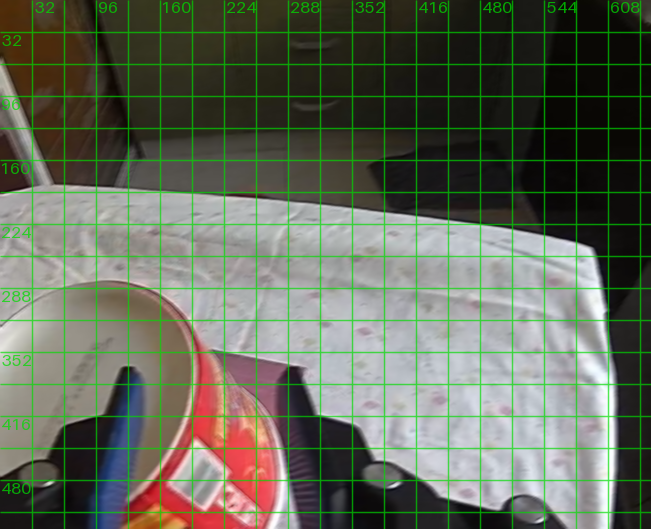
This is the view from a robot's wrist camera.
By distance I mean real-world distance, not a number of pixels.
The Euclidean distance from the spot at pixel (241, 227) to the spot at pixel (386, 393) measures 0.18 m.
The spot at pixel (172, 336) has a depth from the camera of 0.17 m.
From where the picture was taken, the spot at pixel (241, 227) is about 0.40 m away.
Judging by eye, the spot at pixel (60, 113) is 1.09 m from the camera.
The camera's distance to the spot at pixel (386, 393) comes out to 0.33 m.
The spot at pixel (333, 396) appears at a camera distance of 0.33 m.
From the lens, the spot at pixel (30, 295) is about 0.37 m away.
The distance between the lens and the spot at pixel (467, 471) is 0.29 m.
